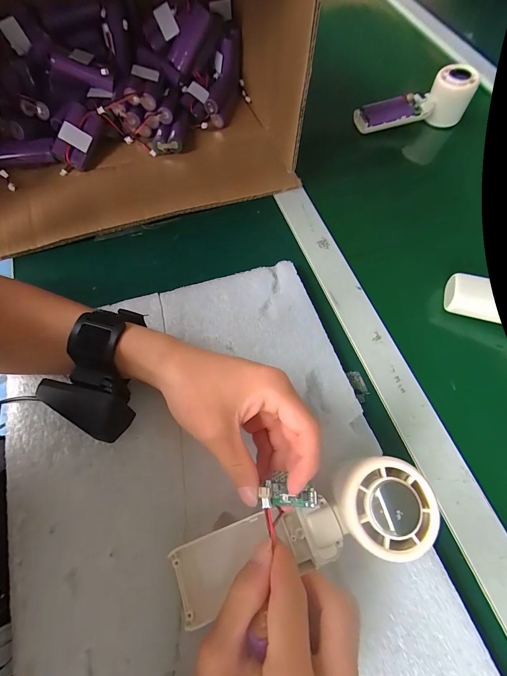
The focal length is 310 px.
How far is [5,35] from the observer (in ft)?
1.164

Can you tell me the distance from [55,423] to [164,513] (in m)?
0.114

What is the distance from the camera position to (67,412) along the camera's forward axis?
225 mm

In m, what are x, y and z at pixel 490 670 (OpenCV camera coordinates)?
(0.151, 0.211, 0.197)

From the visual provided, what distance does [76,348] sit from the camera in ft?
0.722

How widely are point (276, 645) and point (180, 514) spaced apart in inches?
4.31

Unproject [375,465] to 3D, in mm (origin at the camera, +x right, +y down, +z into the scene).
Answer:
(76, 80, 194)

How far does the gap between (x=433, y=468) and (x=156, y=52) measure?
0.558m

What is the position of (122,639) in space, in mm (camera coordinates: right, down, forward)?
(-83, 190, 195)

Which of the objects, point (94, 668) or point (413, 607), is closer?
point (94, 668)

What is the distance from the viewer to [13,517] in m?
0.223

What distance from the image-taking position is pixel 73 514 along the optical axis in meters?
0.223

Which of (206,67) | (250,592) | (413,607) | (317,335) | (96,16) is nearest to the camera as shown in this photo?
(250,592)

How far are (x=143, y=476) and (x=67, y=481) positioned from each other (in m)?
0.055

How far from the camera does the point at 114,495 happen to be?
23.1cm

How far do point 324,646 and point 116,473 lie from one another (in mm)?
170

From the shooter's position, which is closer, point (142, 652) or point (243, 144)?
point (142, 652)

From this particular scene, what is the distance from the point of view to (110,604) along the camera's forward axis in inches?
7.97

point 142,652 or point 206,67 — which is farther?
point 206,67

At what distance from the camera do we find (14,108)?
364 millimetres

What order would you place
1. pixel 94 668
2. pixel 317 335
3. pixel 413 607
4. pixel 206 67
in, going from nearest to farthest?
1. pixel 94 668
2. pixel 413 607
3. pixel 317 335
4. pixel 206 67

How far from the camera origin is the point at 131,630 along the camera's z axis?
0.197 m

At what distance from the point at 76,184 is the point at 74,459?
0.303m
